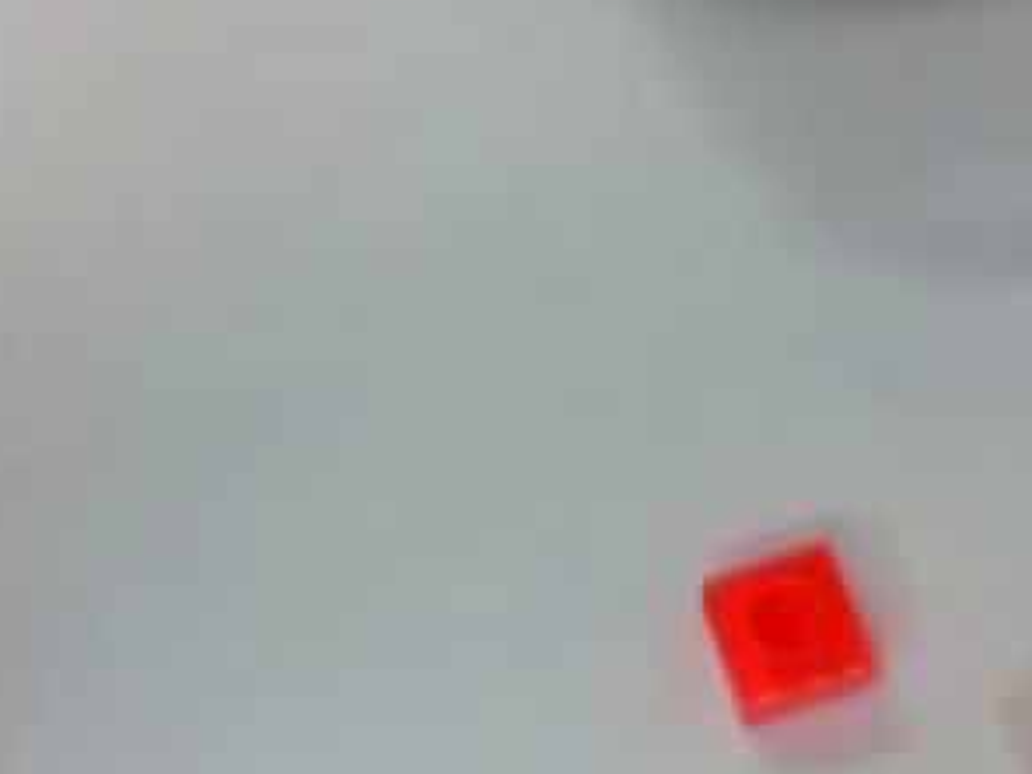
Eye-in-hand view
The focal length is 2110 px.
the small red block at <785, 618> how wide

~1.5 centimeters

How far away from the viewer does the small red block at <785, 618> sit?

~23.4 centimeters

